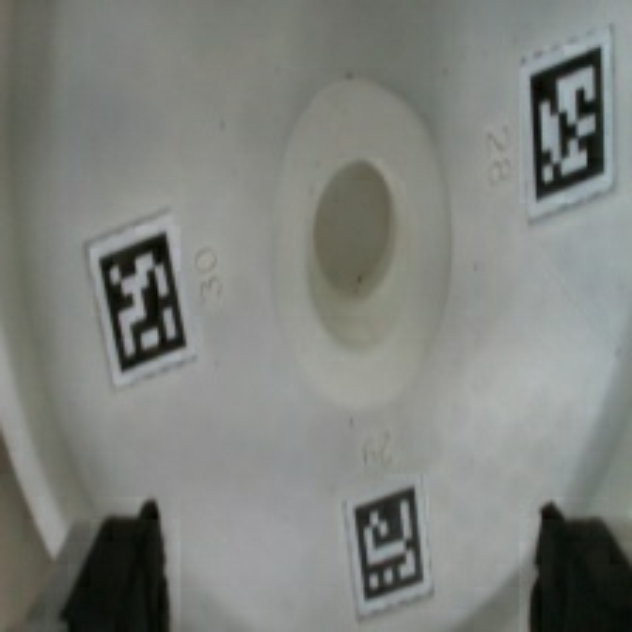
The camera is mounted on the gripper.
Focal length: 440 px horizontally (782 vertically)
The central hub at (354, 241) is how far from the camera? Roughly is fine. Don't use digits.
thirteen centimetres
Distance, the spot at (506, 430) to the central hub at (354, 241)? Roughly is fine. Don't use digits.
six centimetres
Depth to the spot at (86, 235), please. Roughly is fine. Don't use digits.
thirteen centimetres
